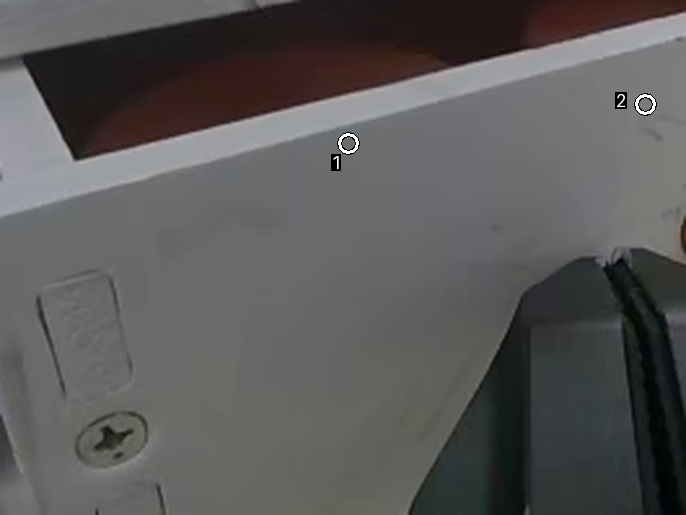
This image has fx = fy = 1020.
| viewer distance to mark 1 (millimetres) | 80 |
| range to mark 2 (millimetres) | 92 |
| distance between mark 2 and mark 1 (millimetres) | 30 |
